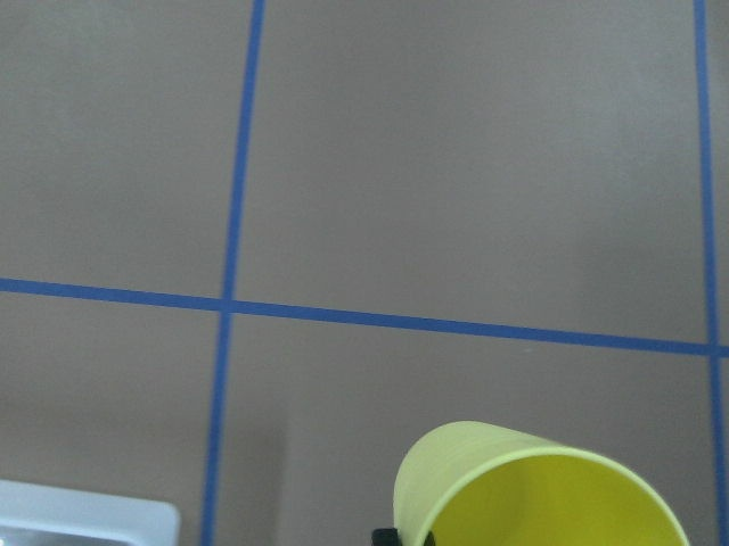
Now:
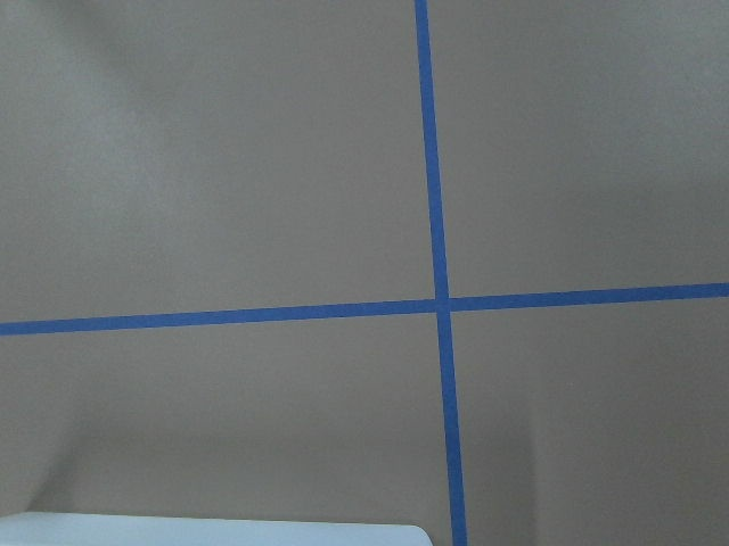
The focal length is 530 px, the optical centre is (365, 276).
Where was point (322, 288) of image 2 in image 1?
[116, 275]
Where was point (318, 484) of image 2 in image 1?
[82, 458]
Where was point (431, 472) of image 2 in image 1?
[190, 457]
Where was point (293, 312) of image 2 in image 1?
[83, 295]
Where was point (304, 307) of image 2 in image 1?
[95, 292]
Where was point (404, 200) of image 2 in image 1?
[208, 203]
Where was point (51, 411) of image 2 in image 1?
out of view
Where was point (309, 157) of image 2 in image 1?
[123, 148]
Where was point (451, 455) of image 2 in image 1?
[211, 443]
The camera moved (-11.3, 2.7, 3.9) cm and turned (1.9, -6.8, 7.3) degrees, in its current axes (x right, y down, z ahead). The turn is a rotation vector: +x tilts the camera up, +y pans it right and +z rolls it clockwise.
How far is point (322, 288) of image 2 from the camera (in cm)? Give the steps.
Same point in image 1: (116, 275)
Lens distortion: small
Without the rotation = (116, 275) rotated by (-1.9, 6.8, -7.3) degrees = (191, 319)
Shift in x = 191 - 322 = -131 px
Pixels from centre = 191 - 365 = -174 px
Depth = (focal length * move right - pixels from centre * move ahead) / shift = (530 * (-11.3) - (-174) * 3.9) / (-131) = (-5989 - (-678.6)) / (-131) = -5310.4 / (-131) = 40.5 cm
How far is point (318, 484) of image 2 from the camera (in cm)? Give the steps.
Same point in image 1: (82, 458)
Lens distortion: small
Without the rotation = (82, 458) rotated by (-1.9, 6.8, -7.3) degrees = (180, 497)
Shift in x = 180 - 318 = -138 px
Pixels from centre = 180 - 365 = -185 px
Depth = (focal length * move right - pixels from centre * move ahead) / shift = (530 * (-11.3) - (-185) * 3.9) / (-138) = (-5989 - (-721.5)) / (-138) = -5267.5 / (-138) = 38.2 cm
